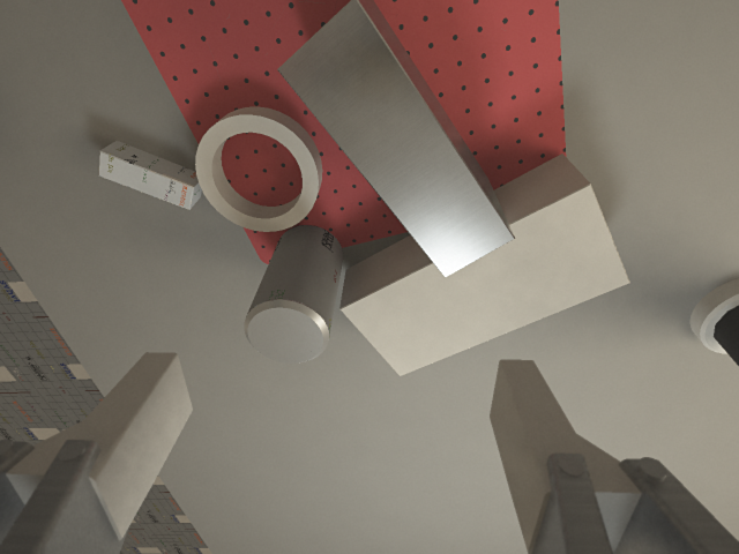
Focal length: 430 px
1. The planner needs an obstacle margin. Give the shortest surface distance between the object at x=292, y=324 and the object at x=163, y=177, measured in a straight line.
81 millimeters
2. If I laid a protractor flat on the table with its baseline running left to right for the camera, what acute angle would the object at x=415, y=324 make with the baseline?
34 degrees
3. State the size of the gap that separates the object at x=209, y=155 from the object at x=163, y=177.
5 millimeters
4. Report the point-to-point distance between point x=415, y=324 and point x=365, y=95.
215 millimeters
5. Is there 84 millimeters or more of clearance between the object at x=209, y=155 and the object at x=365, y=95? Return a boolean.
false
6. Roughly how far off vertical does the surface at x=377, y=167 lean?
90 degrees
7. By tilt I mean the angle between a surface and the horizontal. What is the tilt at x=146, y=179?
0 degrees
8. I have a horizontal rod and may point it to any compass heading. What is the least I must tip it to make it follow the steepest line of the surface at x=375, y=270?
90 degrees
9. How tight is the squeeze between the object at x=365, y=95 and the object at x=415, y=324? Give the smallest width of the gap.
9 millimeters
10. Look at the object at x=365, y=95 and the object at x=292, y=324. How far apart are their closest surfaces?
90 millimeters
